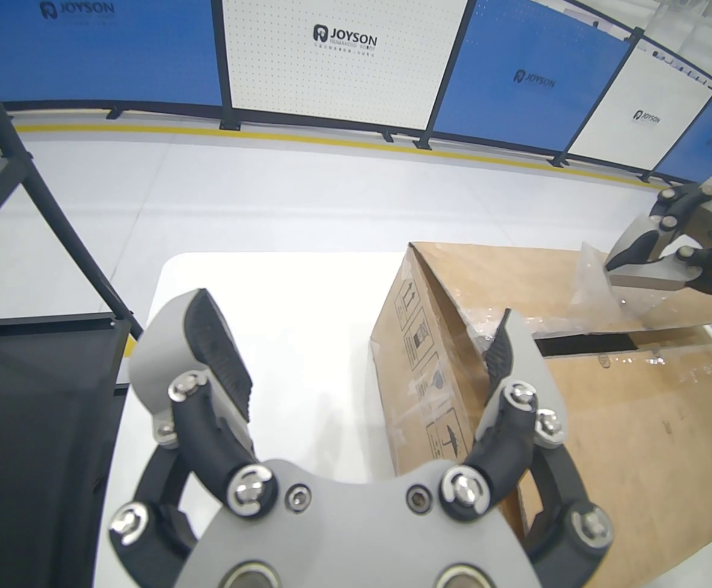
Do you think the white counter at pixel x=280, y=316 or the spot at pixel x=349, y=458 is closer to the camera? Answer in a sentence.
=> The spot at pixel x=349, y=458 is in front.
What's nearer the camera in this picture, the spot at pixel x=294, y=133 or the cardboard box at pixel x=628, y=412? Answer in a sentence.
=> The cardboard box at pixel x=628, y=412 sits closer.
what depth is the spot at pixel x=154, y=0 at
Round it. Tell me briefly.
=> Estimated at 5 ft.
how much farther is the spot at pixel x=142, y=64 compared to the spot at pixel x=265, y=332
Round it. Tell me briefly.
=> Estimated 4 ft.
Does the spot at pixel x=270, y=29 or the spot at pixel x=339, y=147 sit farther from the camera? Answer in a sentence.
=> My answer is the spot at pixel x=339, y=147.
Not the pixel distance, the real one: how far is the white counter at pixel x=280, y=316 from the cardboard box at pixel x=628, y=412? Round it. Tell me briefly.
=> Roughly 1 ft.
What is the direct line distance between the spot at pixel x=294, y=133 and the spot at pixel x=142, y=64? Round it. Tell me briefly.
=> Just about 3 ft.
